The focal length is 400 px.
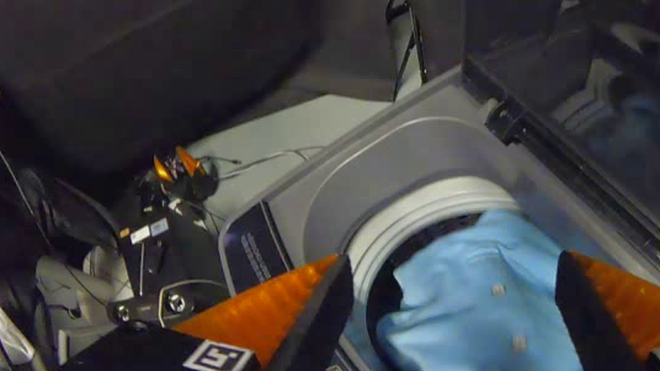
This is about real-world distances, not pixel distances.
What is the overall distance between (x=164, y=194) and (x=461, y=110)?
3.400 feet

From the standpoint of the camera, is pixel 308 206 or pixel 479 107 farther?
pixel 308 206

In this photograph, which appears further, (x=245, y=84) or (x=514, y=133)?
(x=245, y=84)

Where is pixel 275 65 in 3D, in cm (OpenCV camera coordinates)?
(-16.4, -36.2, 106.6)

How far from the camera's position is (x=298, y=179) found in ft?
1.141

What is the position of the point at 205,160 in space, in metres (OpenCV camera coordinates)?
(-0.417, -0.073, 1.295)

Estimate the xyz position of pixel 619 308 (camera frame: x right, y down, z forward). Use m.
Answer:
(0.080, 0.048, 0.093)

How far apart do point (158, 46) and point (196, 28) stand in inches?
4.35

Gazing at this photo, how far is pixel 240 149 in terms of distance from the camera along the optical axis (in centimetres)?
127.8

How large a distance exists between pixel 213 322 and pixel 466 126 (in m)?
0.268

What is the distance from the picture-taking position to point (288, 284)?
5.57 inches

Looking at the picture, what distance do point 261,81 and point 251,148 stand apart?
0.264 metres

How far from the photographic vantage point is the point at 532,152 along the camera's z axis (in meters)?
0.270

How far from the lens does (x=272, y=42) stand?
0.997 m

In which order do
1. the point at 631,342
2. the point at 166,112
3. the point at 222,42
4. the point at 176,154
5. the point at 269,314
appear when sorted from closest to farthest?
the point at 631,342 → the point at 269,314 → the point at 222,42 → the point at 166,112 → the point at 176,154

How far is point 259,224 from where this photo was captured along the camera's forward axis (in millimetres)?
342

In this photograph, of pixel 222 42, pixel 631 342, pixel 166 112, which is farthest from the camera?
pixel 166 112

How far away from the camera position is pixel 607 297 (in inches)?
3.96

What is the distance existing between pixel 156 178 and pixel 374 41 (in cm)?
81.1

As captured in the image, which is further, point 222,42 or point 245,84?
point 245,84

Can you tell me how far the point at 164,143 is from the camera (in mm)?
1155

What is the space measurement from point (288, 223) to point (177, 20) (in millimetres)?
759

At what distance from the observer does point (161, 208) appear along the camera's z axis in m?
0.992
